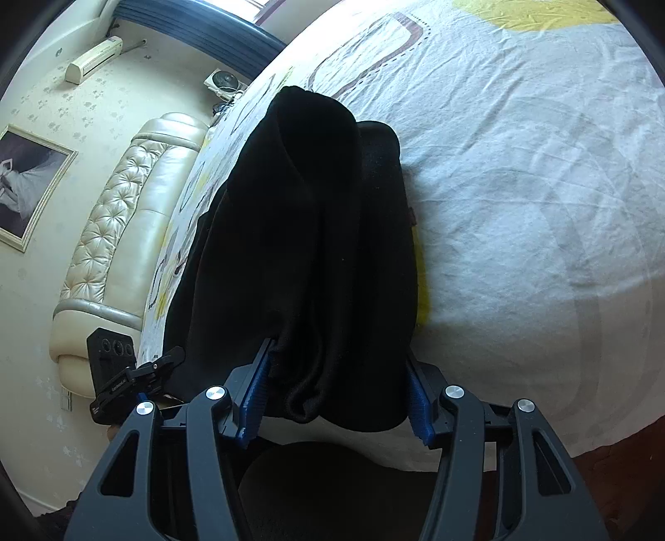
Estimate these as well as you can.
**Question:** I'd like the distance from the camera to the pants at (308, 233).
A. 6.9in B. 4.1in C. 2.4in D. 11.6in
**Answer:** B. 4.1in

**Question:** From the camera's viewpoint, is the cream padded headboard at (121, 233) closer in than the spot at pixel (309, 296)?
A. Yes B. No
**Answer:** B. No

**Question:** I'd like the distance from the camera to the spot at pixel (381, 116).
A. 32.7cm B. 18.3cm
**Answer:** B. 18.3cm

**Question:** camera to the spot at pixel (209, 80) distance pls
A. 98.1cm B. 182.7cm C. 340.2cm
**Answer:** B. 182.7cm

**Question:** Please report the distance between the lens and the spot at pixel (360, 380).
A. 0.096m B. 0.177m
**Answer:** A. 0.096m

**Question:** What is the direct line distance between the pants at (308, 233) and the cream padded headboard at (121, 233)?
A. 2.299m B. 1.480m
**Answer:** B. 1.480m

